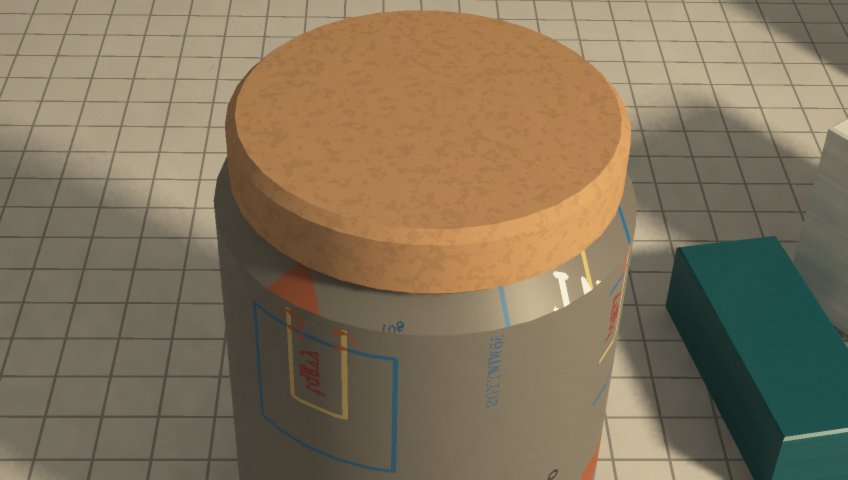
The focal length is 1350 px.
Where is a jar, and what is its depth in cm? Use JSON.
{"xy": [423, 252], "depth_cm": 23.1}
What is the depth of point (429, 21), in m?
0.284
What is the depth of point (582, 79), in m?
0.268
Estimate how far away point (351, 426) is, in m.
0.257
